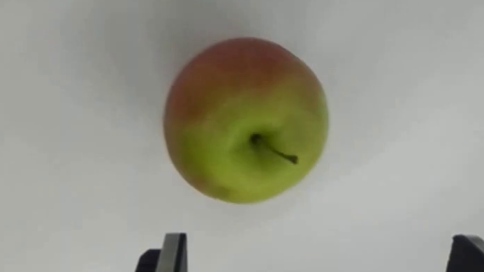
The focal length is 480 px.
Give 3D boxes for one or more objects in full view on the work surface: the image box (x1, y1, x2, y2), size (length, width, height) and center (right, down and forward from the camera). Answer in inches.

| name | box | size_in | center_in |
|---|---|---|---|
| red and green apple | [163, 38, 328, 204] | [2.3, 2.1, 2.5] | [-0.1, -0.5, 7.9] |

